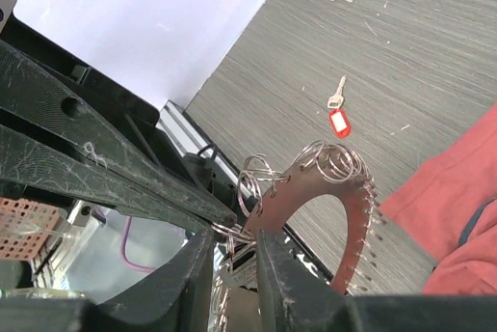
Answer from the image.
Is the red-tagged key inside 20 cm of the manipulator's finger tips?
no
